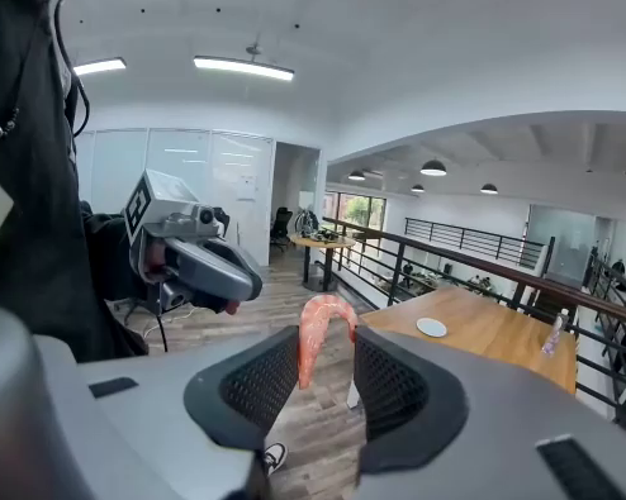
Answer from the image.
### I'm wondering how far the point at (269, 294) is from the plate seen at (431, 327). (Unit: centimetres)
201.4

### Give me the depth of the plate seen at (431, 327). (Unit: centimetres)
78.8

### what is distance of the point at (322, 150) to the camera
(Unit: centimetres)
323.0

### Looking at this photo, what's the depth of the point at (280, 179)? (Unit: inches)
225.4

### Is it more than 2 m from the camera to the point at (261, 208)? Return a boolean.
True

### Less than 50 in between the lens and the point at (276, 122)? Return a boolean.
False

